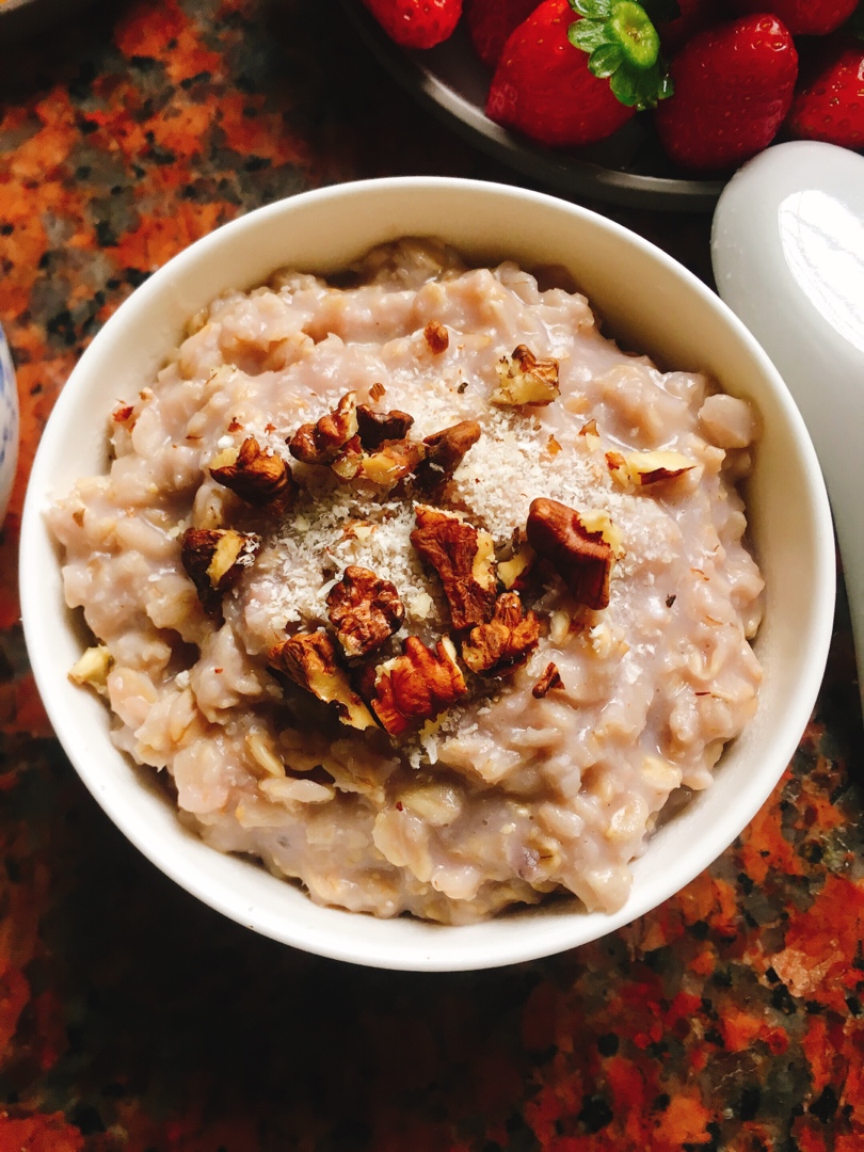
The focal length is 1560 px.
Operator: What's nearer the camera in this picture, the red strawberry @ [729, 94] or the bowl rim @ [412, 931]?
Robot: bowl rim
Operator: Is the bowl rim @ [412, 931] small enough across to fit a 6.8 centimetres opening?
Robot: nope
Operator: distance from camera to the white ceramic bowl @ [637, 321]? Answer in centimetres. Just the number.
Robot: 27.2
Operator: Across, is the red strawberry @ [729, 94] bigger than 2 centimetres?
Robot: yep
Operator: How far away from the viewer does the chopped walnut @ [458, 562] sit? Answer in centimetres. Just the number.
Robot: 23.9
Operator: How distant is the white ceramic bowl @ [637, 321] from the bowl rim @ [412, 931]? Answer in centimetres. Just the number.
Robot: 11.1
